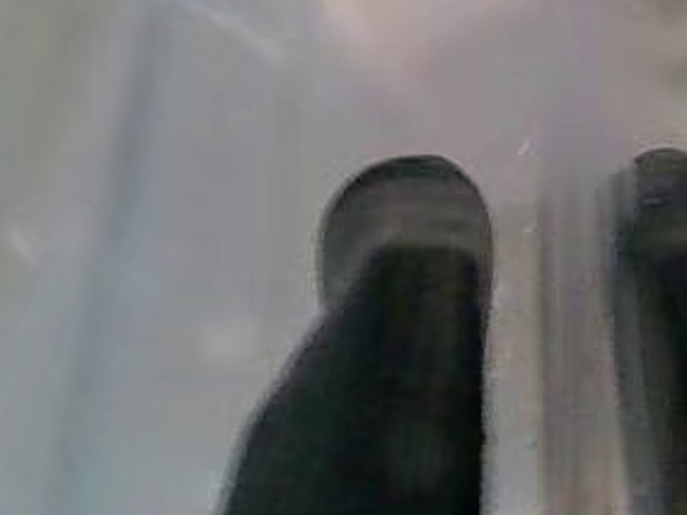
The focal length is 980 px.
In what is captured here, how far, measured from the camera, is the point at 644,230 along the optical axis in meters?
0.083

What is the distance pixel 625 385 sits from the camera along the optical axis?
3.29 inches

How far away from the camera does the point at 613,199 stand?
0.318 ft

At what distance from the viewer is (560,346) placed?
9.5cm

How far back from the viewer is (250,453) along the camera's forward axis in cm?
6.8

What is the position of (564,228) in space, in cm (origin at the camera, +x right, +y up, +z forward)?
(2.3, 0.3, 10.1)

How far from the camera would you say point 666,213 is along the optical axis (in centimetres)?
8.4

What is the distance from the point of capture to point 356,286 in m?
0.077

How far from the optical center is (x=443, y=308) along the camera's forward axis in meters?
0.072

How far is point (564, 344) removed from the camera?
0.094 metres
